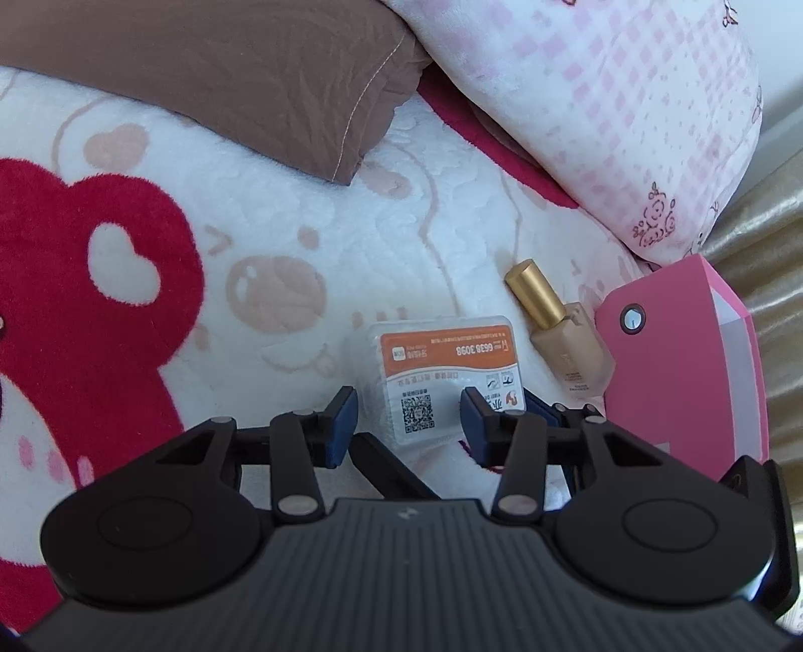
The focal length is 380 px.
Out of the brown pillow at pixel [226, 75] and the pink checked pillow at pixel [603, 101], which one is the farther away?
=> pink checked pillow
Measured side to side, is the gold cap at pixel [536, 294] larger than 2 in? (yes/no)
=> No.
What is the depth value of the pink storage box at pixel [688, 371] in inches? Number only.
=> 8.4
